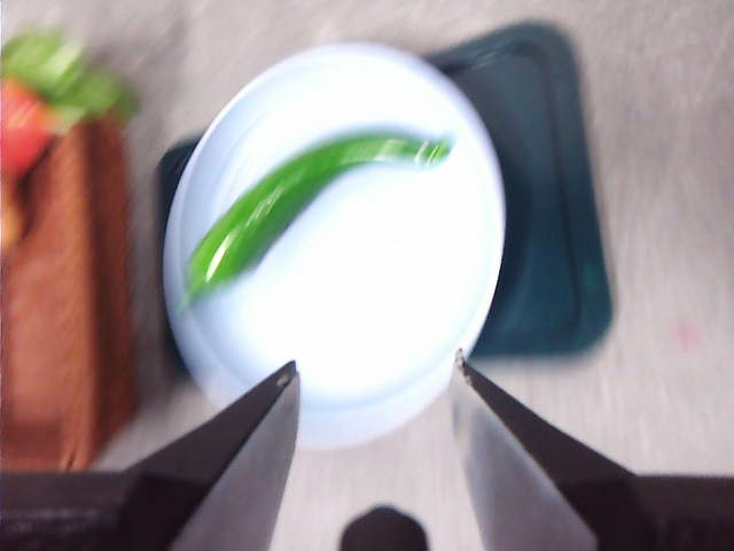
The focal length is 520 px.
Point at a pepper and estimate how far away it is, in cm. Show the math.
Location: (294, 201)
Opposite edges: (189, 261), (406, 135)
Size in the image = sqrt((406 - 189)^2 + (261 - 135)^2) = 251 px
True size: about 13.9 cm
Depth = focal length * true size / size in the image = 520 * 13.9 / 251 = 28.8 cm
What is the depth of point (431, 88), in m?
0.235
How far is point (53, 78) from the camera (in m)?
0.289
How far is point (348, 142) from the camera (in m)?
0.258
